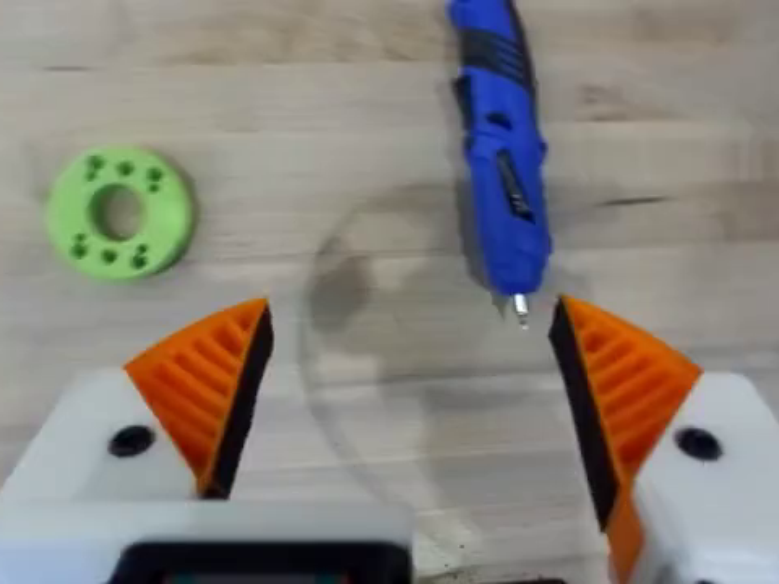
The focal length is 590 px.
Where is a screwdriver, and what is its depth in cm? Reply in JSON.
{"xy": [495, 83], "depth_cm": 37.6}
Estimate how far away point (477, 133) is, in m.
0.38
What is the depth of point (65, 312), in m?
0.40
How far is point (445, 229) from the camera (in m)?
0.41
